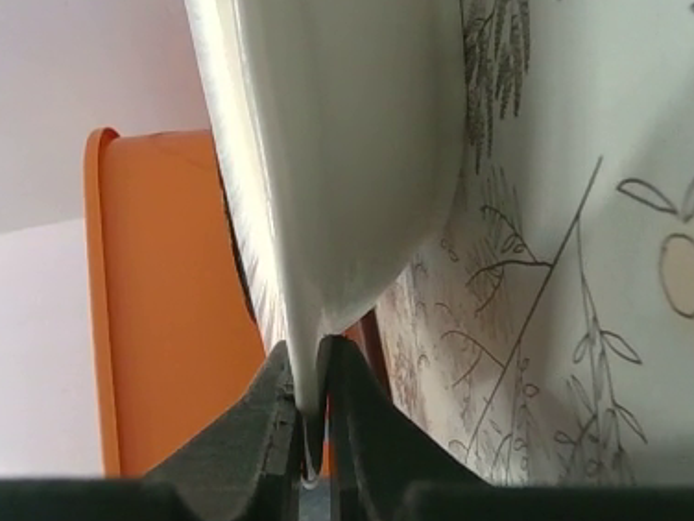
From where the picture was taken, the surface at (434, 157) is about 5.3 inches away.
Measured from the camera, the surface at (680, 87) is 2.4 inches away.
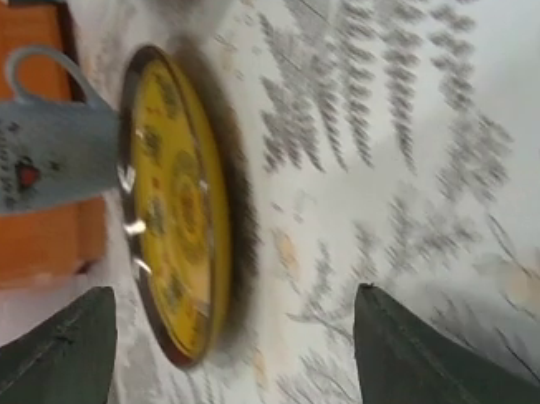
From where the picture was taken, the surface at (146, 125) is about 13.6 inches away.
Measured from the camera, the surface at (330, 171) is 7.6 inches away.
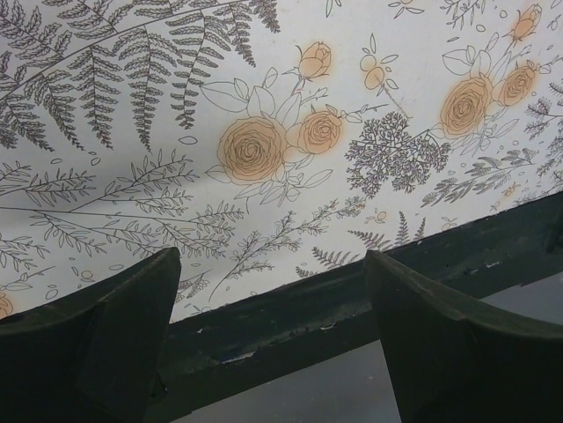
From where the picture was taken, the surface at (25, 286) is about 7.6 inches away.
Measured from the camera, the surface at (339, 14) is 6.6 inches away.
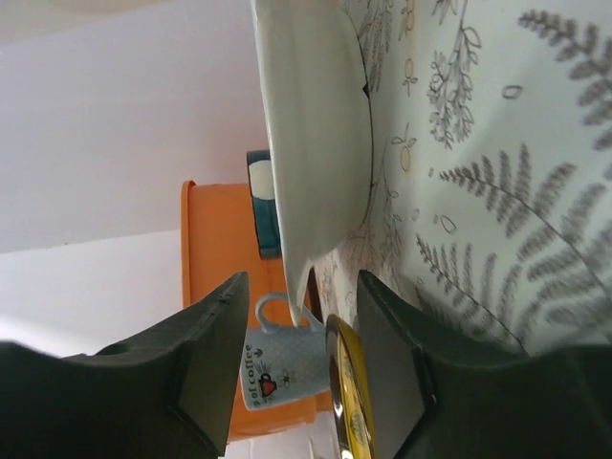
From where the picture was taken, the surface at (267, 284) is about 19.0 inches away.
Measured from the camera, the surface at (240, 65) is 18.7 inches away.
